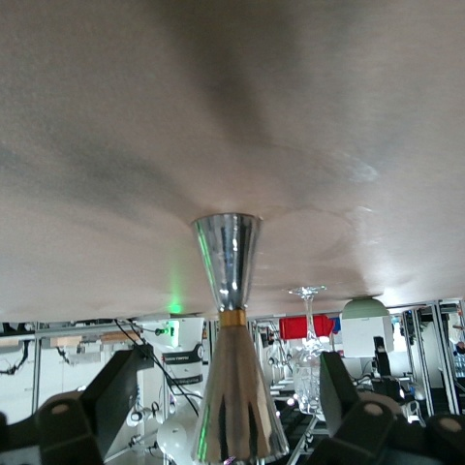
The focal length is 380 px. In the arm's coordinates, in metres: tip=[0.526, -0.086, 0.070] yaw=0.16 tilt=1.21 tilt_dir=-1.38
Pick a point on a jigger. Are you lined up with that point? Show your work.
Jigger: at (229, 321)
Where the gripper would land if lowered vertically: (214, 208)
Gap right in the picture ≈ 0.001 m
Gap up in the picture ≈ -0.029 m
Picture right, in the arm's axes = (cos(yaw), sin(yaw)) = (cos(0.16), sin(0.16)) = (0.987, 0.159)
Picture up, in the arm's axes = (-sin(yaw), cos(yaw)) = (-0.159, 0.987)
Move = gap right * picture right + gap up * picture up = 0.001 * (0.987, 0.159) + (-0.029) * (-0.159, 0.987) = (0.006, -0.028) m
New position = tip + move = (0.526, -0.086) + (0.006, -0.028) = (0.532, -0.114) m
Distance to move = sqrt(0.006^2 + (-0.028)^2) = 0.029 m
Lined up (within 0.02 m)? 0.029 >= 0.02, so no
